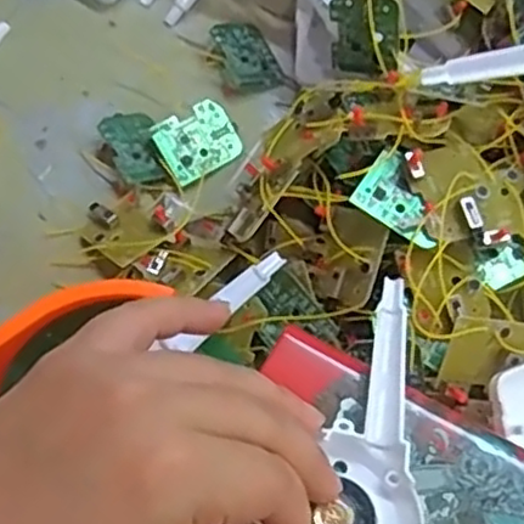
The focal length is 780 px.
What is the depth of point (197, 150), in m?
0.408
